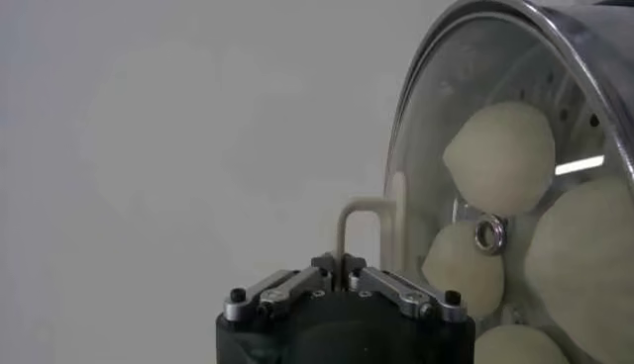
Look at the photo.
At what distance from the camera does point (210, 346) appear? Give it in meters.
about 0.48 m
At what distance from the camera does point (327, 110) appear? Give it in meters.
about 0.56 m
At what distance from the camera does point (144, 143) appear? Give it in meters.
about 0.53 m
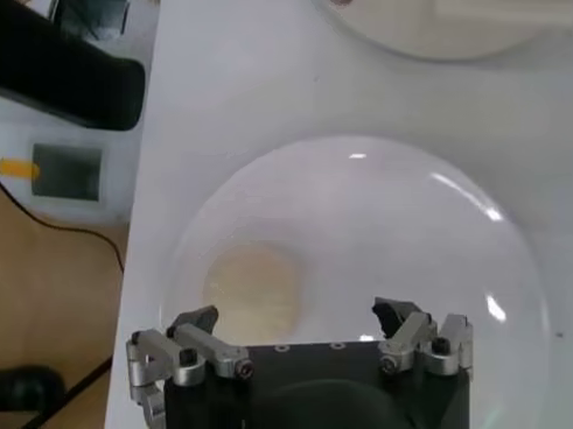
At what distance from the camera does the pale bun at (252, 286) appear? Give it in meters.
about 0.33 m
At what distance from the camera does the plate at (448, 233) appear? Give it in meters.
about 0.33 m
At what distance from the camera does point (29, 50) appear? Give it in meters.
about 0.65 m
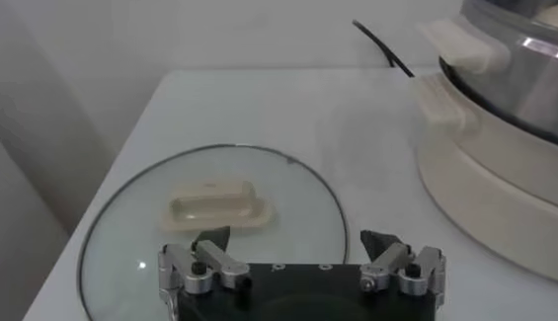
At what distance from the camera does point (56, 200) appear? Give it in meters.
about 0.86 m
At what distance from the camera does point (518, 228) appear? Give it in meters.
about 0.30 m
At what distance from the camera does point (386, 283) appear? Give it in meters.
about 0.15 m
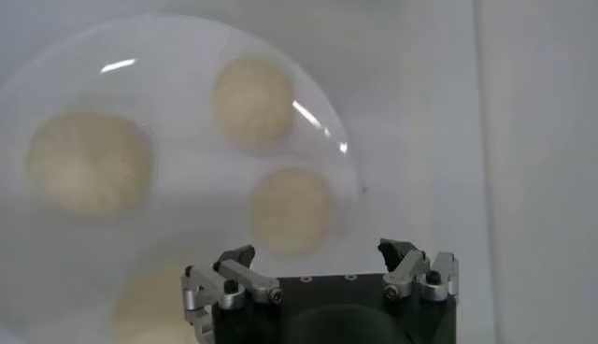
At what distance from the camera does the buns at (290, 207) appear? Give it in meters.
about 0.32 m
At what distance from the camera does point (102, 207) appear? Give it in meters.
about 0.25 m
At what distance from the camera does point (338, 283) appear? Give it in meters.
about 0.16 m
